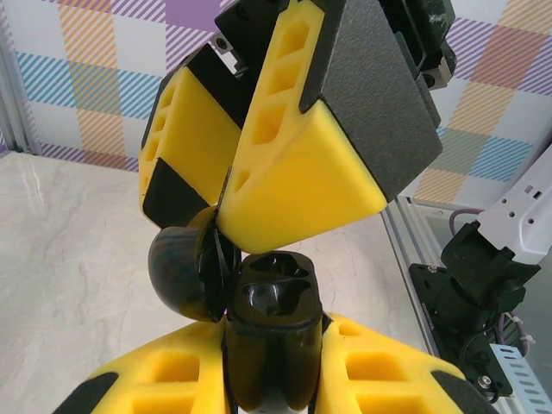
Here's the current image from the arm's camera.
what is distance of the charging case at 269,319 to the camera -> 6 cm.
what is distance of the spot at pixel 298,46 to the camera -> 9 cm.
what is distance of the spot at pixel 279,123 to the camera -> 8 cm.
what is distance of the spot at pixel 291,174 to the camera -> 8 cm.
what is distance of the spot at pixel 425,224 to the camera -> 65 cm.
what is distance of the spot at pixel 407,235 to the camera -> 62 cm.
